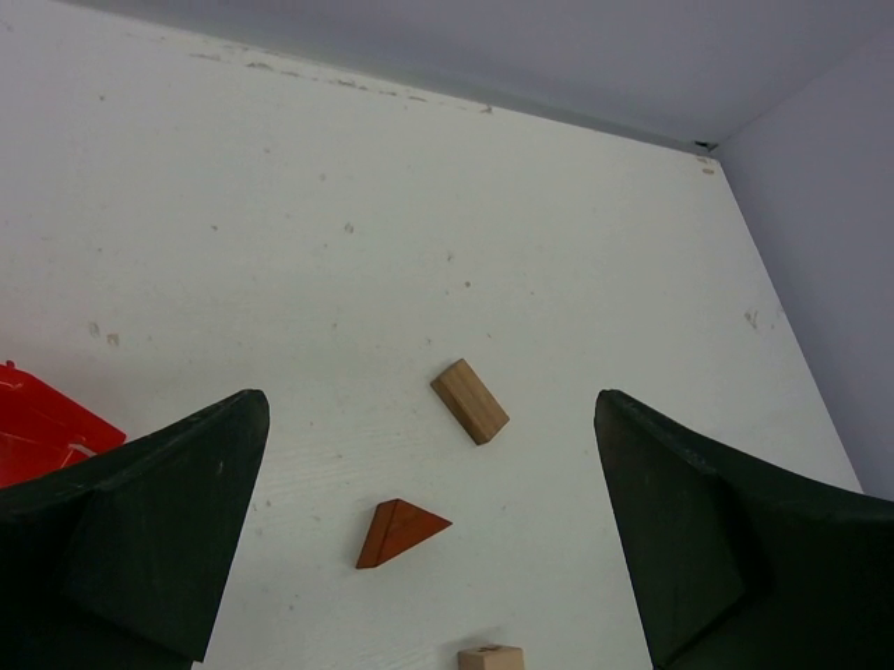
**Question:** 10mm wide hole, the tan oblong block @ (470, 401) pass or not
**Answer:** no

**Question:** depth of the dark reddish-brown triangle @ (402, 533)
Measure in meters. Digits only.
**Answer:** 0.326

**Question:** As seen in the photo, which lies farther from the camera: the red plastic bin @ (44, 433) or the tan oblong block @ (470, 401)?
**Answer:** tan oblong block

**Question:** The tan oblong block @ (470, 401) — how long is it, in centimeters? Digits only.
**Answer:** 6.1

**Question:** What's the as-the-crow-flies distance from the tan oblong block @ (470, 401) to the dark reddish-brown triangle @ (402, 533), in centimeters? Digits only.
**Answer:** 11.4

